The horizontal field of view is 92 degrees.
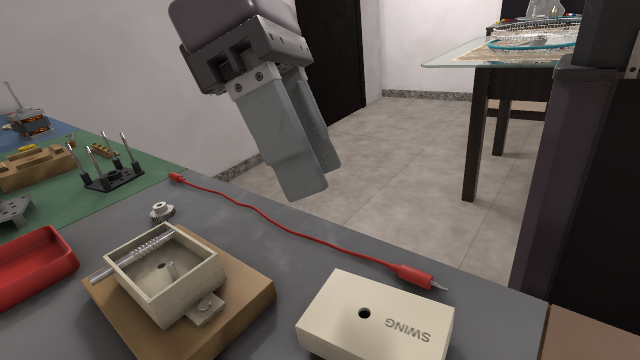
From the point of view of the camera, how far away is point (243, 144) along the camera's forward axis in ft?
7.655

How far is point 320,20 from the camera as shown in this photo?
266.3 centimetres

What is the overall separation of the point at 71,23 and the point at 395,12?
2.857 metres

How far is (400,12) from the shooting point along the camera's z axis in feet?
10.557

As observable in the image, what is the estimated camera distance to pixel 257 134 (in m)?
0.191

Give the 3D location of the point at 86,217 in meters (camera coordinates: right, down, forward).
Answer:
(-0.328, 0.053, 0.434)

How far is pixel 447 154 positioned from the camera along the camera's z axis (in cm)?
220.7

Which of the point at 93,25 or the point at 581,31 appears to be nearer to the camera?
the point at 581,31

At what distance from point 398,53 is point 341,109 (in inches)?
38.23

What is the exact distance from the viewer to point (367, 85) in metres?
3.483

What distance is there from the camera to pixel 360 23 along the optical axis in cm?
308.7

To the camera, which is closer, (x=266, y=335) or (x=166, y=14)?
(x=266, y=335)

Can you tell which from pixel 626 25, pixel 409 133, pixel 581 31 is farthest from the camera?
pixel 409 133

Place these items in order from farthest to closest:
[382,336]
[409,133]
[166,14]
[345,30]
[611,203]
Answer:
[345,30], [409,133], [166,14], [611,203], [382,336]

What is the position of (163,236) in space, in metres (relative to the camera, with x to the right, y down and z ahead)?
(-0.144, 0.052, 0.284)

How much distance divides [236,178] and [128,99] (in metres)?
0.869

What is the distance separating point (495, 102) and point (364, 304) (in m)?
2.925

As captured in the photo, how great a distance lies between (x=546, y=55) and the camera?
1313 millimetres

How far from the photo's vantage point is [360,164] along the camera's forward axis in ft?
7.372

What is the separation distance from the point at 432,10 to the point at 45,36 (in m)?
3.025

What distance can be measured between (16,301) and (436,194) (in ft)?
5.823

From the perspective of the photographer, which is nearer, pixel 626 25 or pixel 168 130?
pixel 626 25

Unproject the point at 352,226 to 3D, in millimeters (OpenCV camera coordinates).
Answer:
(171, 245, 1627)
